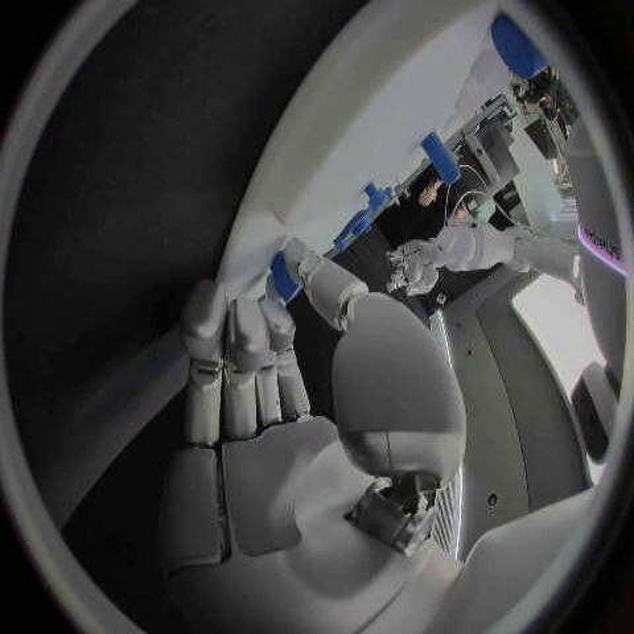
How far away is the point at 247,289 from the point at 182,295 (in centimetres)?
6.4

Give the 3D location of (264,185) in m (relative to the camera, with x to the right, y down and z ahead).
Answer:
(-0.017, -0.037, 0.056)

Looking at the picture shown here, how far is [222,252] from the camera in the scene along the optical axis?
80mm

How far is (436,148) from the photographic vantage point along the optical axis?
98mm

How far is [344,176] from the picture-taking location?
0.214 feet

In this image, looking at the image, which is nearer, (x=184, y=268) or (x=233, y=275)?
(x=184, y=268)

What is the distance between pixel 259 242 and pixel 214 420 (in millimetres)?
77

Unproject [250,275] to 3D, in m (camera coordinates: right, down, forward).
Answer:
(-0.043, -0.022, 0.118)

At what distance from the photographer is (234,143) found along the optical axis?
39 mm

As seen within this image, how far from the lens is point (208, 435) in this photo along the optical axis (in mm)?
68

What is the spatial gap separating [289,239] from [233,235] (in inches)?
2.14

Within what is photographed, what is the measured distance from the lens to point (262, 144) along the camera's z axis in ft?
0.153

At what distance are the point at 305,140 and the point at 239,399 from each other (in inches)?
3.60

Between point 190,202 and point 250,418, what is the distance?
8.0cm

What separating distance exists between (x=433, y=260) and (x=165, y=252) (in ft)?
1.598

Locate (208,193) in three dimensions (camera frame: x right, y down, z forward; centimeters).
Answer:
(-3.3, -3.1, 4.6)

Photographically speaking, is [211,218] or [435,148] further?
[435,148]

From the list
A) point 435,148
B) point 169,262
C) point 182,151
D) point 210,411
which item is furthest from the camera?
point 435,148

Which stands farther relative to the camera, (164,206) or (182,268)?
(182,268)

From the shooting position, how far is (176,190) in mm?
35

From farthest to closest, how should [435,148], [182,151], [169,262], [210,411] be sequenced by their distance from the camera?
[435,148]
[210,411]
[169,262]
[182,151]

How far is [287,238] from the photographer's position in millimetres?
117

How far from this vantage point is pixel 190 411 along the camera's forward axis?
0.068 m
